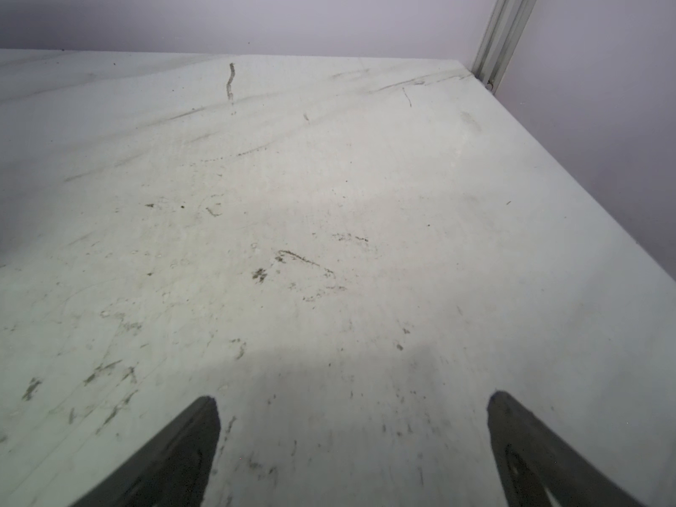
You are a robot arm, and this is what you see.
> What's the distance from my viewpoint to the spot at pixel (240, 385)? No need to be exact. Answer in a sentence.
From where the picture was taken, the spot at pixel (240, 385) is about 13 centimetres away.
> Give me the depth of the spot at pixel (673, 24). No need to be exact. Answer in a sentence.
As far as I can tell, the spot at pixel (673, 24) is 21 centimetres from the camera.
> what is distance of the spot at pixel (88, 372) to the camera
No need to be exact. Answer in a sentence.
The spot at pixel (88, 372) is at a depth of 13 centimetres.
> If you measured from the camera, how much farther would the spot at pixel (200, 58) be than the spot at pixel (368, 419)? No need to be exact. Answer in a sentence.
The difference in camera distance, the spot at pixel (200, 58) minus the spot at pixel (368, 419), is 21 centimetres.
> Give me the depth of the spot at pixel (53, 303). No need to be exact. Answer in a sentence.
The distance between the lens and the spot at pixel (53, 303) is 14 centimetres.
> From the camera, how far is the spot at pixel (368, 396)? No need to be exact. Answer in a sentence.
The spot at pixel (368, 396) is at a depth of 13 centimetres.
